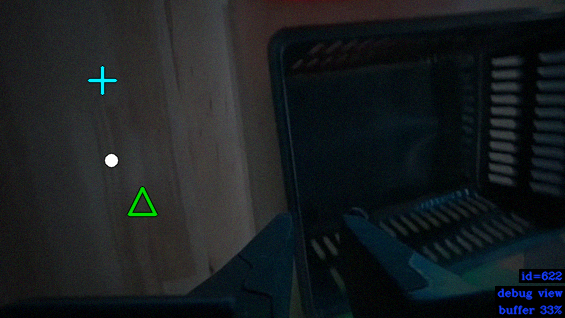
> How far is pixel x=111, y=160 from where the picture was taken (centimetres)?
28.6
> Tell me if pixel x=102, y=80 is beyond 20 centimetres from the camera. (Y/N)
Y
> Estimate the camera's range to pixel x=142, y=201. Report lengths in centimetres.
30.0
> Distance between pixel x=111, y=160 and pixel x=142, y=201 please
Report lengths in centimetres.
4.5
